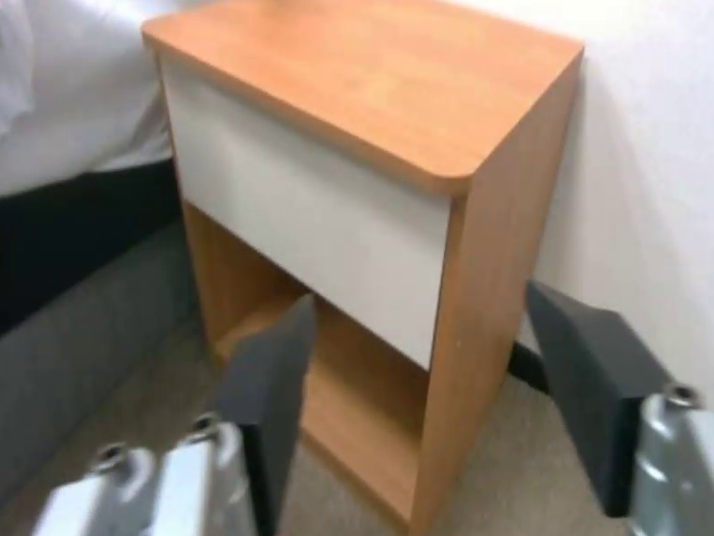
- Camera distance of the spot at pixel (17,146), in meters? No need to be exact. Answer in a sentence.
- The spot at pixel (17,146) sits 0.45 meters from the camera.
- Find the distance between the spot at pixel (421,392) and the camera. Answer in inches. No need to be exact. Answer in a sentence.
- From the viewpoint of this photo, the spot at pixel (421,392) is 26 inches away.
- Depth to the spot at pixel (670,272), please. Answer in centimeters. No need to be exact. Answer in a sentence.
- Looking through the camera, the spot at pixel (670,272) is about 55 centimeters away.
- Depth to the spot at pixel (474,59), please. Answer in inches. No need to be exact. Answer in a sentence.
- Looking through the camera, the spot at pixel (474,59) is about 18 inches away.
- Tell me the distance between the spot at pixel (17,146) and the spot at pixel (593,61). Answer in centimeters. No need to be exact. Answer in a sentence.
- The spot at pixel (17,146) and the spot at pixel (593,61) are 63 centimeters apart.
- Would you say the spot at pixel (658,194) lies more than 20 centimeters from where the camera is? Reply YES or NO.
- YES
